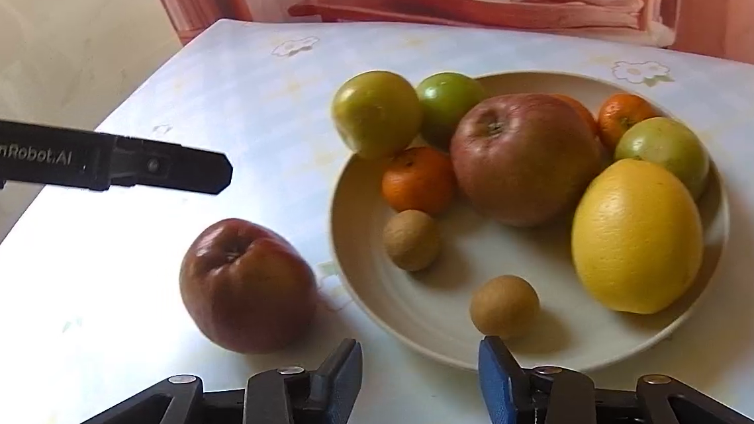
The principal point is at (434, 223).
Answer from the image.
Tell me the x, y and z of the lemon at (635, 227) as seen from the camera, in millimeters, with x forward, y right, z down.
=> (172, 80, -2)
